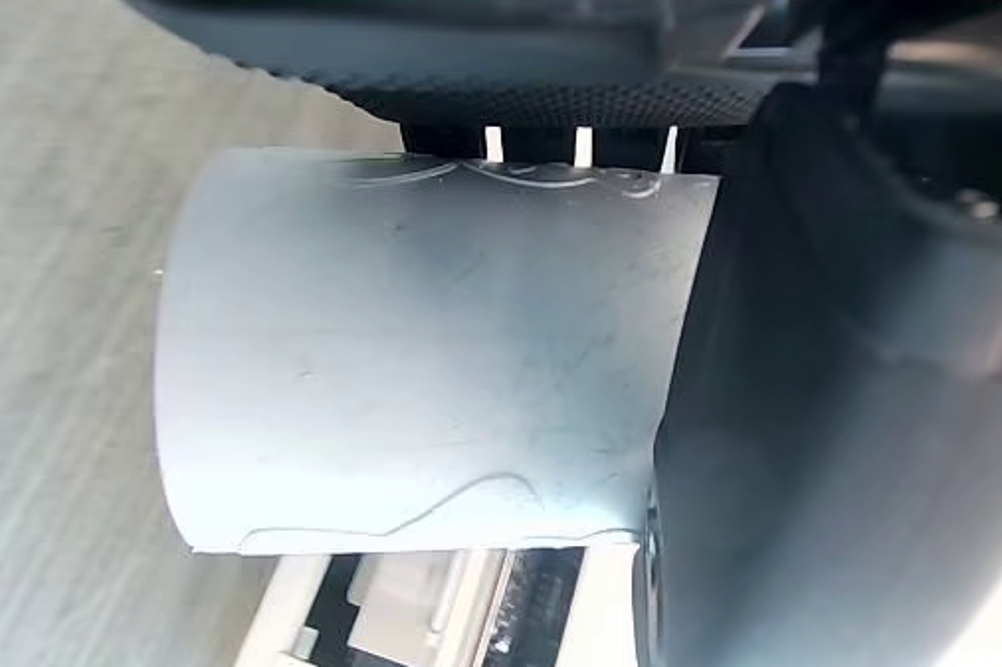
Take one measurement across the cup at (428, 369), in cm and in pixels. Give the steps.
Actual span ≈ 5.7 cm
Edge pixels: (418, 551), (441, 166)
Span in the image = sqrt((441 - 418)^2 + (551 - 166)^2) = 386 px
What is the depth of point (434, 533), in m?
0.083
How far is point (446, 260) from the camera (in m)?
0.081
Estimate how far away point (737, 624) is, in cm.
5.8
